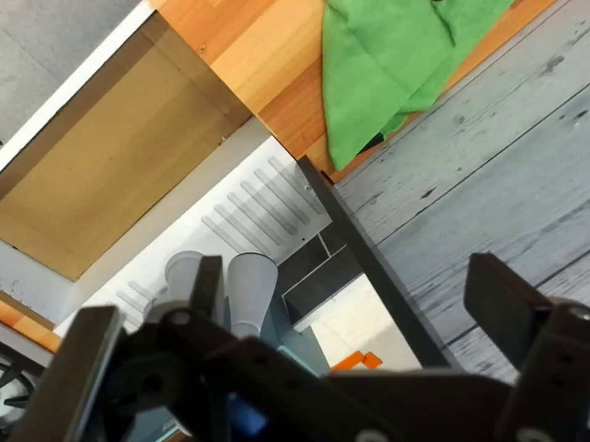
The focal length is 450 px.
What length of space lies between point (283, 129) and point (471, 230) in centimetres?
19.9

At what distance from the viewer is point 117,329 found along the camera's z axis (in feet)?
0.346

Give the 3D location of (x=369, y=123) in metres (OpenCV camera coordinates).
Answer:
(0.069, -0.090, 0.422)

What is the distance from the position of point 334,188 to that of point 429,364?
0.237 metres

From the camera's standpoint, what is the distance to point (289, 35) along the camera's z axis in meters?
0.388

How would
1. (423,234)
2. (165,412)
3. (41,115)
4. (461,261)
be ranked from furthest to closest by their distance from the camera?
(41,115), (165,412), (423,234), (461,261)

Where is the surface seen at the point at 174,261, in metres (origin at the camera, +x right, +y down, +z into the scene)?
(-0.124, 0.042, 0.460)

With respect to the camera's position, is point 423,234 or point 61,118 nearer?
point 423,234

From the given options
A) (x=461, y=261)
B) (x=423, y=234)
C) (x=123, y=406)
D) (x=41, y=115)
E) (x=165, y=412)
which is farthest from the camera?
(x=41, y=115)

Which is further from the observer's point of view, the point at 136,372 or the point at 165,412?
the point at 165,412

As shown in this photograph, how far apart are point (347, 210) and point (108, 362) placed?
0.924ft

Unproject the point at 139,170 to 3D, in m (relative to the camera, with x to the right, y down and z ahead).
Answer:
(-0.181, -0.058, 0.515)

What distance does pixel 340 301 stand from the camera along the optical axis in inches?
15.90

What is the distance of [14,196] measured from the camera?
1.608 ft

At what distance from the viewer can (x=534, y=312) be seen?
0.128 metres

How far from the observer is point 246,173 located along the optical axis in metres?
0.440

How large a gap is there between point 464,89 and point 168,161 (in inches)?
12.68

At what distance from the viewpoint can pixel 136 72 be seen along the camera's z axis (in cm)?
46.1

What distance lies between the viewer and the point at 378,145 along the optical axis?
45.1 centimetres

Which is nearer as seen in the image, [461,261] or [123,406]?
[123,406]

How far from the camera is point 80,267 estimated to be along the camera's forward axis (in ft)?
1.819

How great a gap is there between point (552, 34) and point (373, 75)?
0.146m

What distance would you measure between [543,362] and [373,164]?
0.357 metres
